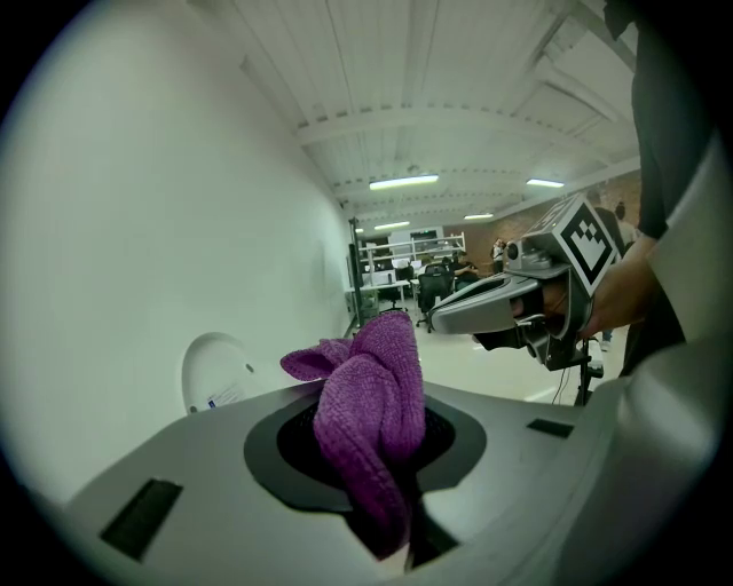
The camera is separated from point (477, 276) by 350 cm.
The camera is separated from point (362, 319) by 243 cm.
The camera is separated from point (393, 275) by 333 cm.
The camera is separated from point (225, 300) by 64 cm.
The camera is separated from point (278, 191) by 121 cm.
